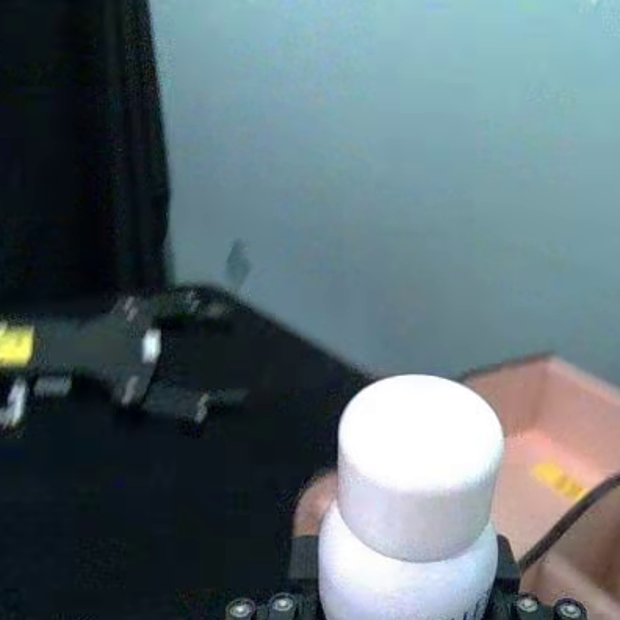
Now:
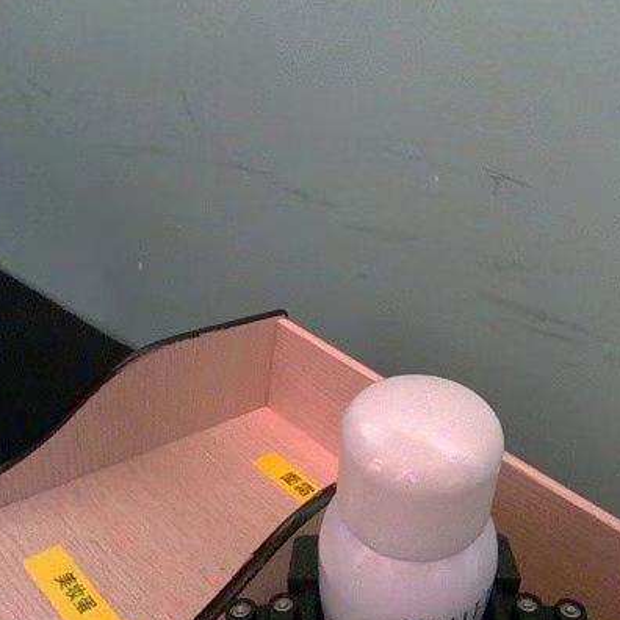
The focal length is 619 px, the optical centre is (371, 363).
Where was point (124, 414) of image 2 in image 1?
hidden
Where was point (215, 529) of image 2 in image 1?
[512, 512]
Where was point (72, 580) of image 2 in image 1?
hidden
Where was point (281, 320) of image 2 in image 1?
[551, 358]
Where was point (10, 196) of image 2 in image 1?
[302, 270]
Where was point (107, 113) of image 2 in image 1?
[391, 206]
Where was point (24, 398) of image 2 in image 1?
[324, 423]
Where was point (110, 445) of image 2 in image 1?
hidden
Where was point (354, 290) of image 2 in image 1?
[601, 340]
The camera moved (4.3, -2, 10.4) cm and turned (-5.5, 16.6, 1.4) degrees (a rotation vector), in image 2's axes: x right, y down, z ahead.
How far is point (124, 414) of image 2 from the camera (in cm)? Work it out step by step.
Same point in image 1: hidden, so can't triangulate
Depth ≈ 26.9 cm
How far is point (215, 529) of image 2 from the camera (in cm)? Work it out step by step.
Same point in image 1: (512, 512)
Lens distortion: small
Corrected for the turn = (512, 512) rotated by (5.5, -16.6, -1.4) degrees = (332, 446)
Disparity in x = 332 − 215 = 117 px
Pixels from centre = 332 − 371 = -39 px
Depth = (focal length × move right − pixels from centre × move ahead) / disparity = (619 × 4.3 − (-39) × 10.4) / 117 = (2661.7 − (-405.6)) / 117 = 3067.3 / 117 = 26.2 cm
